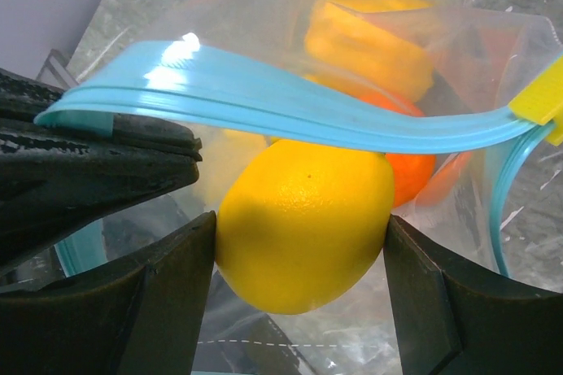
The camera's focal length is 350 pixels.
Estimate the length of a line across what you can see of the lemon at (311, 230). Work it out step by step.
True size ≈ 6.3 cm
Edges: (218, 217), (383, 241)
Apparent size = √((383 - 218)² + (241 - 217)²) = 167 px
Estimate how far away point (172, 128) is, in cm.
9.1
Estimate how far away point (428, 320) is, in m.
0.09
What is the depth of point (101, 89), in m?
0.07
